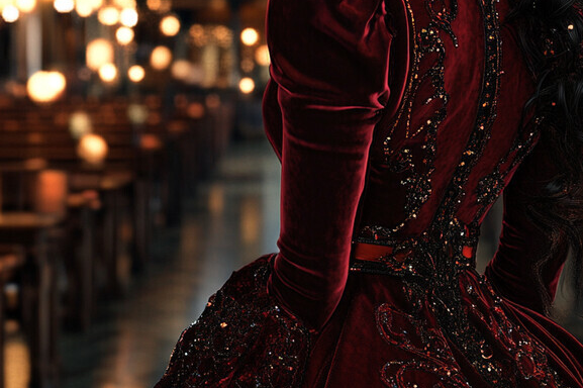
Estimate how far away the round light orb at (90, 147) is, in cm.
909.4
